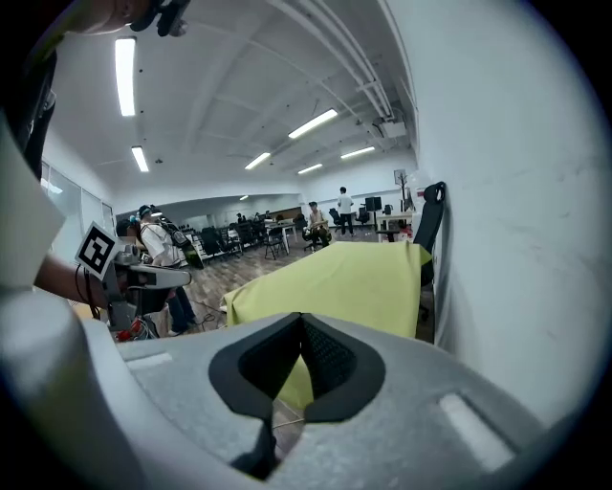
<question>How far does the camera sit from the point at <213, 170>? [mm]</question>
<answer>4273 millimeters</answer>
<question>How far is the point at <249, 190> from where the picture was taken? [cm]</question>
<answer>548.6 centimeters</answer>
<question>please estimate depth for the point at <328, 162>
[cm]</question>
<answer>574.2 centimeters</answer>
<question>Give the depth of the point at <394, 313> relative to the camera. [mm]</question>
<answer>325 millimeters</answer>
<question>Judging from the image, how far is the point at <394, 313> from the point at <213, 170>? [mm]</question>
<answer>5899 millimeters</answer>
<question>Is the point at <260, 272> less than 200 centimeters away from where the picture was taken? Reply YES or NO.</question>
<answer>NO</answer>
